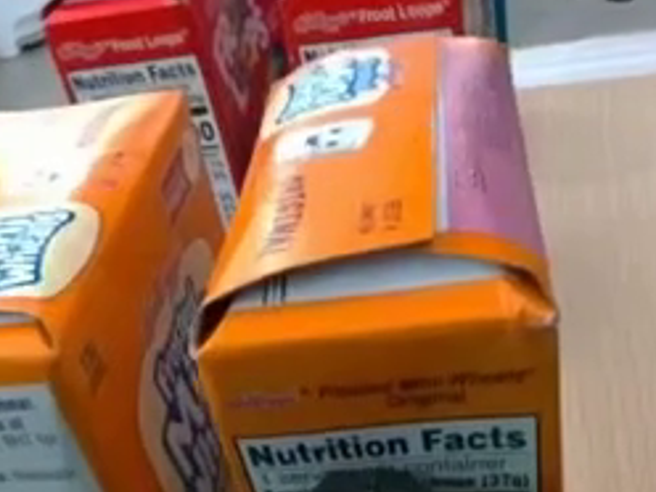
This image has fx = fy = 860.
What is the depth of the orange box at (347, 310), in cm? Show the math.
True span ≈ 3.9 cm
Opposite edges: (201, 314), (552, 305)
Span in the image = √((552 − 201)² + (314 − 305)²) = 351 px
Depth = focal length × true span ÷ span in the image = 860 × 3.9 ÷ 351 = 9.6 cm
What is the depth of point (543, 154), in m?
0.344
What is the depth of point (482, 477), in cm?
10.5
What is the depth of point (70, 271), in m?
0.111
